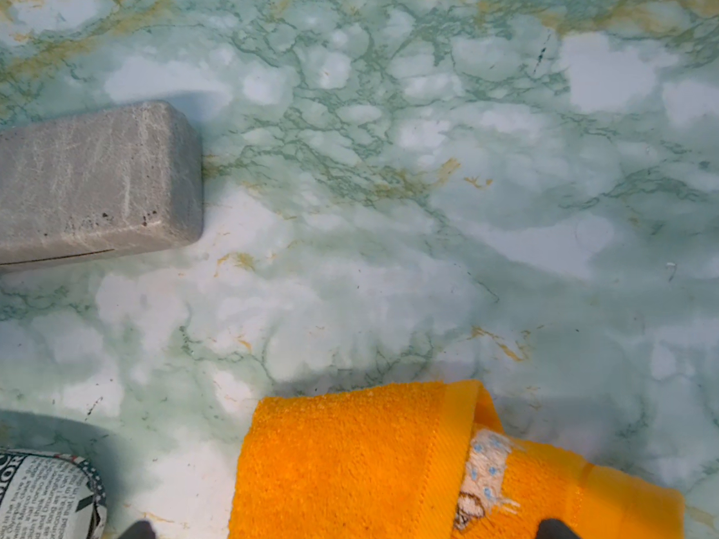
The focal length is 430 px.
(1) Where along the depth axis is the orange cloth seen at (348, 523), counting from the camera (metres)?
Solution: ~0.165 m.
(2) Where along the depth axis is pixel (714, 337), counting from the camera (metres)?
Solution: ~0.205 m.
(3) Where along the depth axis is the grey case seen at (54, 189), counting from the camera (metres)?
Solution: ~0.220 m.
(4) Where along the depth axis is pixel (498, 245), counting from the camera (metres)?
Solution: ~0.224 m.
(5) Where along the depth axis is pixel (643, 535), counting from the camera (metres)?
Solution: ~0.149 m.
